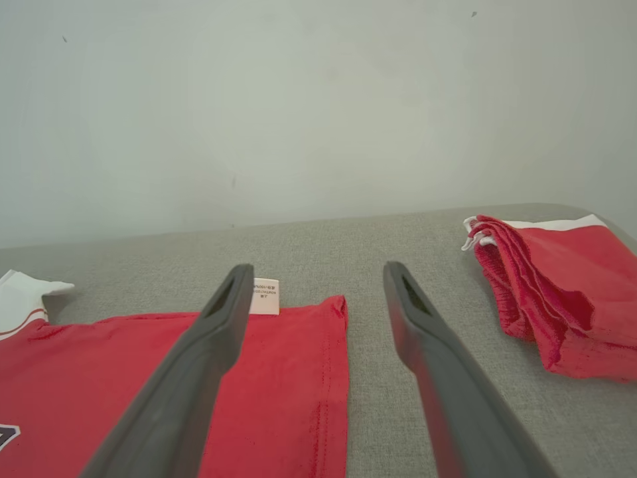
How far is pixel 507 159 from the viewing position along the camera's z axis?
1.737 feet

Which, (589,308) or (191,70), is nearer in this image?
(589,308)

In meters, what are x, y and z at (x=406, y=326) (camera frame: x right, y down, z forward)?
(0.023, 0.023, 0.085)

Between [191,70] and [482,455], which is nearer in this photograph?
[482,455]

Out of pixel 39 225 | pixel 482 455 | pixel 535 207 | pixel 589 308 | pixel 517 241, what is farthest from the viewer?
pixel 39 225

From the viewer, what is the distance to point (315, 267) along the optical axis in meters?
0.331

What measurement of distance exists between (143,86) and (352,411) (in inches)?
21.40

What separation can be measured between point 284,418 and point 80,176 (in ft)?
1.999

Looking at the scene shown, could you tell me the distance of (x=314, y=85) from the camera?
1.626 feet

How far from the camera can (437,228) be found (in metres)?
0.374

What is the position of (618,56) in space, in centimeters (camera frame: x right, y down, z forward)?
(42.0, -25.7, 44.2)

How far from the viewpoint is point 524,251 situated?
0.757ft

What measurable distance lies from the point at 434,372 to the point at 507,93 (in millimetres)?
539

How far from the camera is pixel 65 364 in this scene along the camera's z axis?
0.840ft

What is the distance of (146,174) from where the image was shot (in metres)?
0.586

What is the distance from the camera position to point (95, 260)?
0.399 metres

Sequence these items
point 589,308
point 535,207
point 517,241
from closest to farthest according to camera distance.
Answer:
point 589,308 < point 517,241 < point 535,207

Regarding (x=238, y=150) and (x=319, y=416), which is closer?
(x=319, y=416)

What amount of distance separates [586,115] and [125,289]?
2.198 ft

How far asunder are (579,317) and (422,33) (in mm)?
421

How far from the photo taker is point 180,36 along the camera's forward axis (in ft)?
1.560

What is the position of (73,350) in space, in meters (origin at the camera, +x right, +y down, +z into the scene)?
(-0.206, 0.093, 0.268)

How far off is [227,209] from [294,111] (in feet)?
0.708
